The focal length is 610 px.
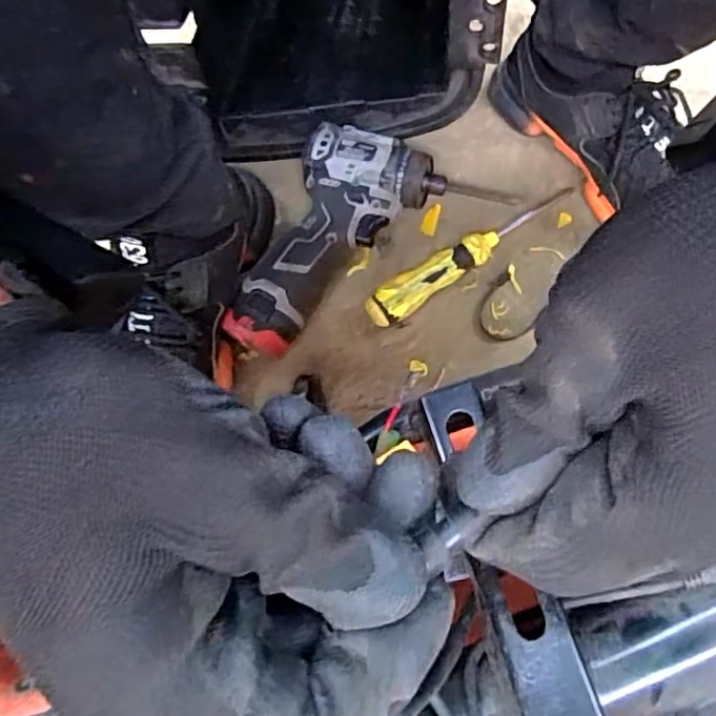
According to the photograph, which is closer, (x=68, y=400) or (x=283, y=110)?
(x=68, y=400)

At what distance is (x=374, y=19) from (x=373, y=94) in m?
0.10

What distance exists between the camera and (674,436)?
0.411ft

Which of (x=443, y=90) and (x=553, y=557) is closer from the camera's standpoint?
(x=553, y=557)

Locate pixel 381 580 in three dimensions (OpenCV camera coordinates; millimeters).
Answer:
(8, 50, 153)

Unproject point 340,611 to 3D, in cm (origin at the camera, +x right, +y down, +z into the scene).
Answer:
(-0.2, 5.7, 15.7)

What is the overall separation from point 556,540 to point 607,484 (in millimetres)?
20

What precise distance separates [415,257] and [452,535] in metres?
0.37

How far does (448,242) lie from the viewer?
51.2 cm

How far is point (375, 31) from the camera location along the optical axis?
0.56 meters

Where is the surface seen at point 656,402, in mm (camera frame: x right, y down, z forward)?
(66, 9, 128)

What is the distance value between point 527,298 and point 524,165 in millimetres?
129

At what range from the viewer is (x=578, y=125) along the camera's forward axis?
43.0cm

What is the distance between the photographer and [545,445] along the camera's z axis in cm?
15.3

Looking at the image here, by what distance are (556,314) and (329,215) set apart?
1.227 feet

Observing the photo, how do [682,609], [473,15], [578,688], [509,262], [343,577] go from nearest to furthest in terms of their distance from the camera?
[343,577]
[578,688]
[682,609]
[473,15]
[509,262]

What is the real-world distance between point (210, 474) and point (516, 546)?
0.07 meters

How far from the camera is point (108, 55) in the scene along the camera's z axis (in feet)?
0.91

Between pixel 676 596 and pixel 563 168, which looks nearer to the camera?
pixel 676 596

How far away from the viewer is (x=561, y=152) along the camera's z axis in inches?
19.77

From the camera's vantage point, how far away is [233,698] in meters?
0.14

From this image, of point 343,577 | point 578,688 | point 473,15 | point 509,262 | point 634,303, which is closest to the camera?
point 634,303

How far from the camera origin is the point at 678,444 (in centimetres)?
12.5
